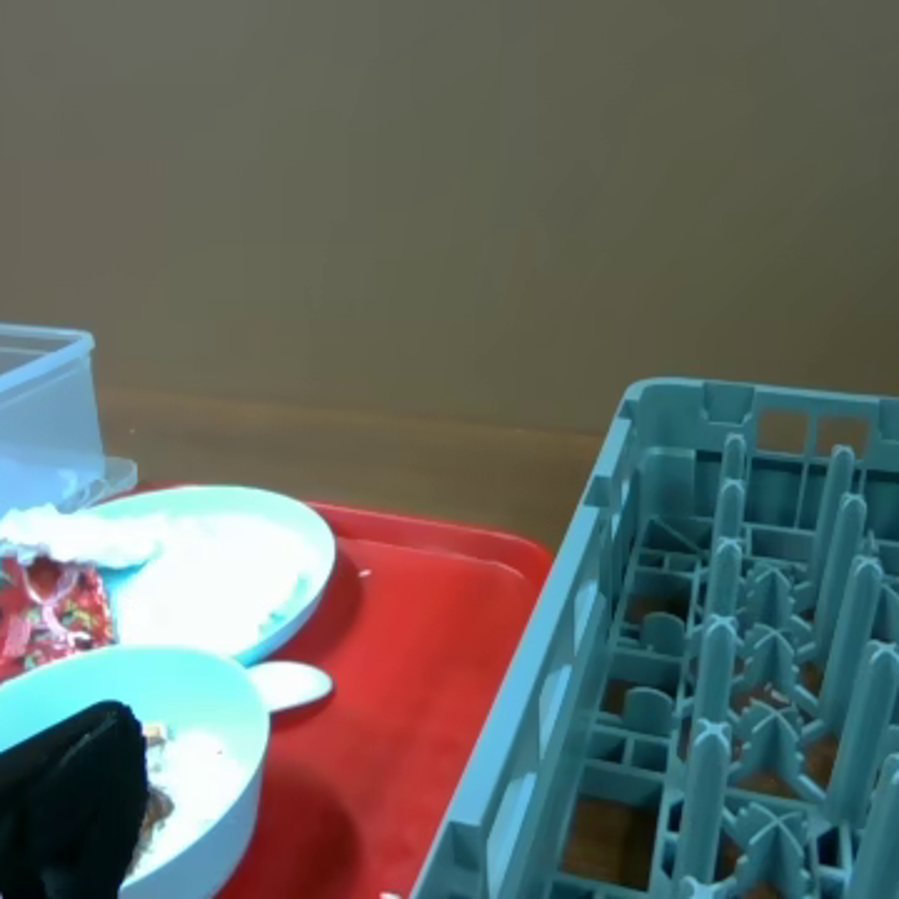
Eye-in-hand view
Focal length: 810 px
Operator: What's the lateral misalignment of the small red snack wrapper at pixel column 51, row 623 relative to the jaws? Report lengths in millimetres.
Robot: 226 mm to the left
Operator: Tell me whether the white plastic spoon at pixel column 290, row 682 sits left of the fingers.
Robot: Yes
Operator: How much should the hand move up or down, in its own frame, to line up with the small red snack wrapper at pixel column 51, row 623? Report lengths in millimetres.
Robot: 160 mm down
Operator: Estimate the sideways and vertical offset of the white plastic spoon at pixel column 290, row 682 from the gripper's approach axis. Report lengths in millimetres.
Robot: 107 mm to the left, then 173 mm down
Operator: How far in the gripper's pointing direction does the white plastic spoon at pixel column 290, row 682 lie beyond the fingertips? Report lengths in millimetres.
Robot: 211 mm
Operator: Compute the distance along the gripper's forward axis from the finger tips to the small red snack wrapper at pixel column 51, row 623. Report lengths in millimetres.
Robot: 236 mm
